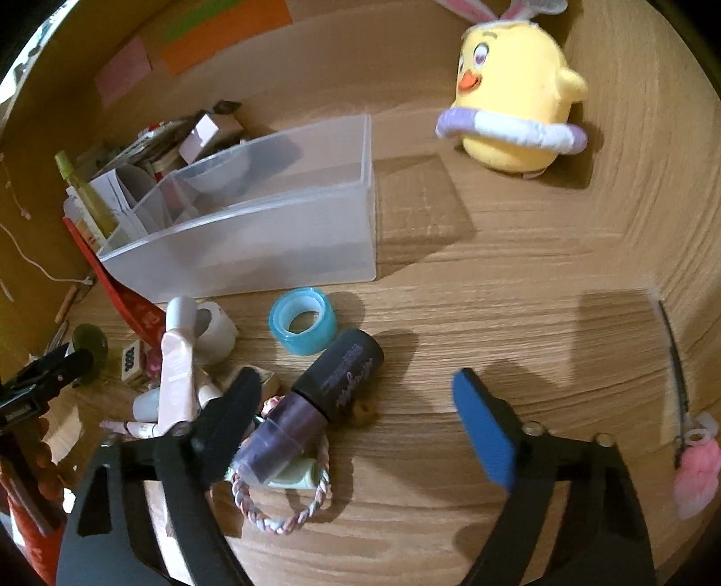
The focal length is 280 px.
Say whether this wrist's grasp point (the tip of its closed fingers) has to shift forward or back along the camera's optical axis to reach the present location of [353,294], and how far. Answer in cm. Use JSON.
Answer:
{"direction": "forward", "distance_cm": 5.5}

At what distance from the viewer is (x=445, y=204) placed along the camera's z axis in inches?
9.04

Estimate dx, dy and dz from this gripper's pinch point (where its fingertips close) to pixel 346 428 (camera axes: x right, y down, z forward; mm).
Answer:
(-6, 28, 0)

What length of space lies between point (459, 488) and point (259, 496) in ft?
0.322

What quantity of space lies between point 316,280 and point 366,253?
4.2cm

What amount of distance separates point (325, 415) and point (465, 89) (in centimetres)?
29.8

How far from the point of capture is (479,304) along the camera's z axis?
15.9 centimetres

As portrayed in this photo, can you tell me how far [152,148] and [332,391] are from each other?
1.230 ft

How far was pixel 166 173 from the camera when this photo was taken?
0.292 meters

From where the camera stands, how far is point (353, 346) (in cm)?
13.0

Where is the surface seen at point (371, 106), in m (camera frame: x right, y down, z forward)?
(0.022, -0.264, 0.314)

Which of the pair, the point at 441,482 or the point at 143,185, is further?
the point at 143,185

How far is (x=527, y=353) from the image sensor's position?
13.2 centimetres

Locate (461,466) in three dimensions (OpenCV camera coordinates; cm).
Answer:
(4.9, 7.7, 10.5)

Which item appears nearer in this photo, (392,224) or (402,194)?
(392,224)

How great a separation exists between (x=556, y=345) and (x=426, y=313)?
8.4 cm

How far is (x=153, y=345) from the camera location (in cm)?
15.9

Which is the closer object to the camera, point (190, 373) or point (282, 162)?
point (190, 373)

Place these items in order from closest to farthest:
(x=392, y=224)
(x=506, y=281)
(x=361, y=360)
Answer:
1. (x=361, y=360)
2. (x=506, y=281)
3. (x=392, y=224)

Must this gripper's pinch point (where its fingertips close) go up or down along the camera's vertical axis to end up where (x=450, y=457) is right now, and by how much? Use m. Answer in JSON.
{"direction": "down", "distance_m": 0.037}

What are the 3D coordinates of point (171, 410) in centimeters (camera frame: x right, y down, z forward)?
(-9.9, 6.0, 11.8)

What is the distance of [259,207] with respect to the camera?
0.140 m

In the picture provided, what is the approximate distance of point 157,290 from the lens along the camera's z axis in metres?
0.208

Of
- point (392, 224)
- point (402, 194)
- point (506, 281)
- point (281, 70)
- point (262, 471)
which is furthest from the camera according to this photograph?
point (281, 70)

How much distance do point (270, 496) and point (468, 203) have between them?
26.3cm

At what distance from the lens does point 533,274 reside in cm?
16.4

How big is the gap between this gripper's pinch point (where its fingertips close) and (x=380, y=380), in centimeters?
1.9
